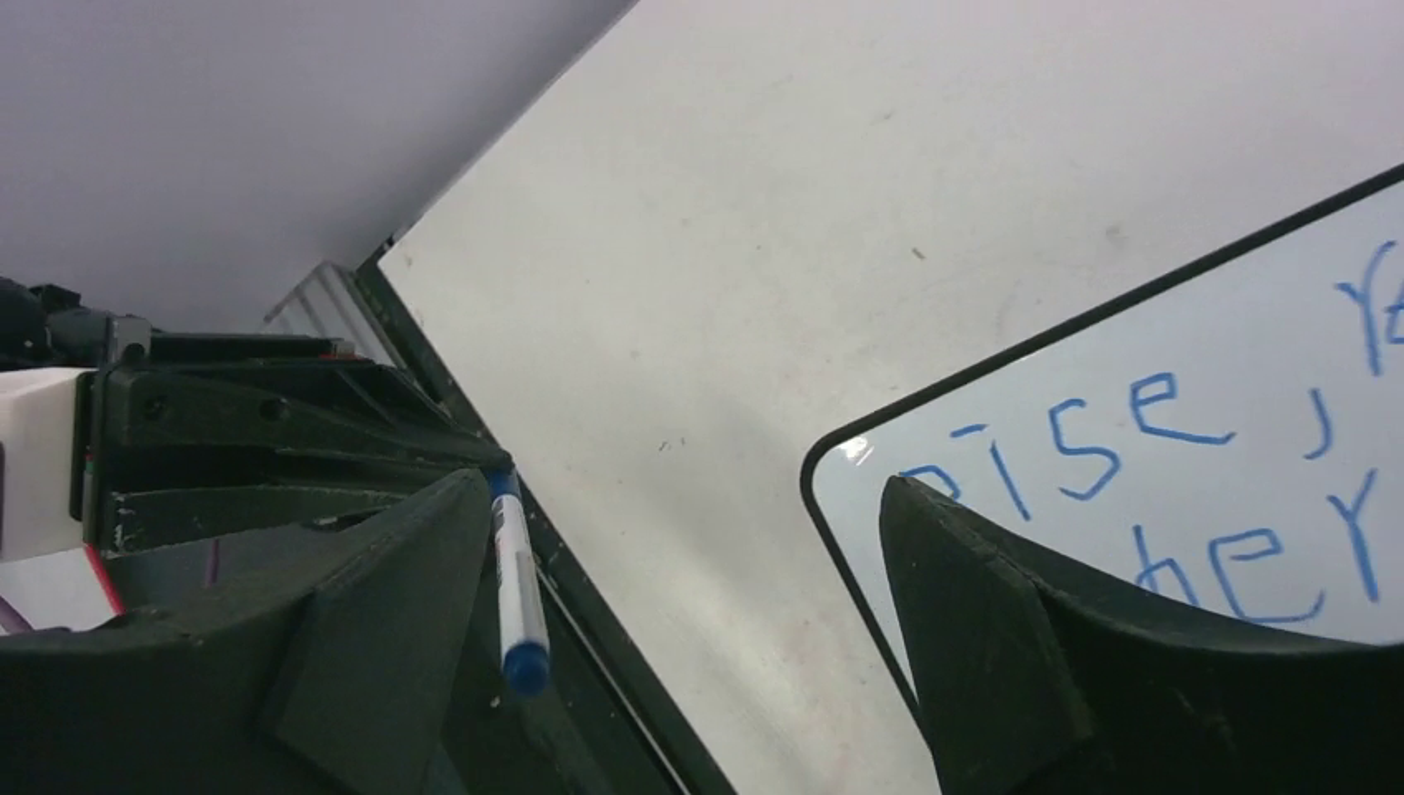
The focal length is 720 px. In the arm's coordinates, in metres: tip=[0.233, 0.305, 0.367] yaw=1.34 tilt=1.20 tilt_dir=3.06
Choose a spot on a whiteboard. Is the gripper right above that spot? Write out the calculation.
Whiteboard: pixel (1060, 414)
Going straight down, the gripper lands at: (843, 561)
Gap right in the image ≈ 0.100 m
Gap up in the image ≈ 0.060 m
Image right, in the arm's axes = (cos(yaw), sin(yaw)) = (cos(1.34), sin(1.34)) = (0.229, 0.973)
Image up, in the arm's axes = (-sin(yaw), cos(yaw)) = (-0.973, 0.229)
Move = gap right * image right + gap up * image up = 0.100 * (0.229, 0.973) + 0.060 * (-0.973, 0.229) = (-0.035, 0.111) m
New position = tip + move = (0.233, 0.305) + (-0.035, 0.111) = (0.198, 0.416) m
Distance to move = sqrt((-0.035)^2 + 0.111^2) = 0.116 m
Lined up (within 0.02 m)? 0.116 >= 0.02, so no
